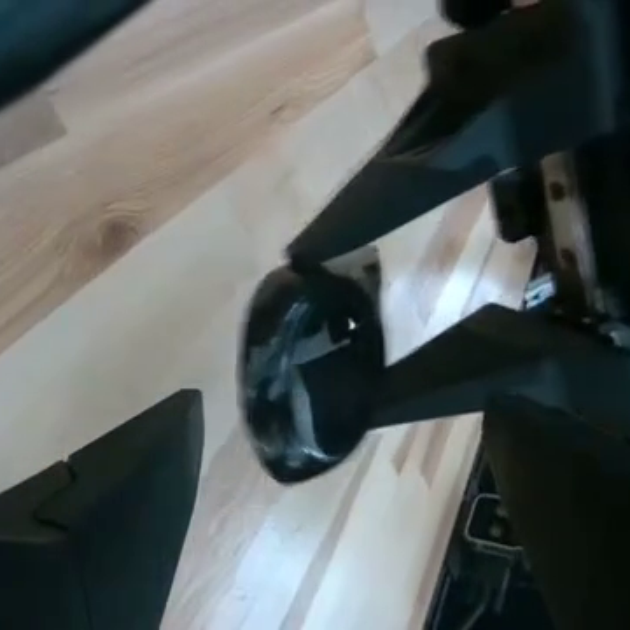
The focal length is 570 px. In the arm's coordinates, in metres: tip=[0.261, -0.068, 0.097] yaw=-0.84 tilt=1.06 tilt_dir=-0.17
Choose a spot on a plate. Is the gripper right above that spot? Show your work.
Plate: at (296, 371)
Spot straight below the gripper: (293, 421)
Gap right in the picture ~ 0.000 m
Gap up in the picture ~ 0.011 m
Picture right, in the arm's axes = (cos(yaw), sin(yaw)) = (cos(-0.84), sin(-0.84)) = (0.667, -0.745)
Picture up, in the arm's axes = (-sin(yaw), cos(yaw)) = (0.745, 0.667)
Move = gap right * picture right + gap up * picture up = 0.000 * (0.667, -0.745) + 0.011 * (0.745, 0.667) = (0.008, 0.007) m
New position = tip + move = (0.261, -0.068) + (0.008, 0.007) = (0.269, -0.061) m
Distance to move = sqrt(0.008**2 + 0.007**2) = 0.011 m
Lined up (within 0.02 m)? 0.011 < 0.02, so yes
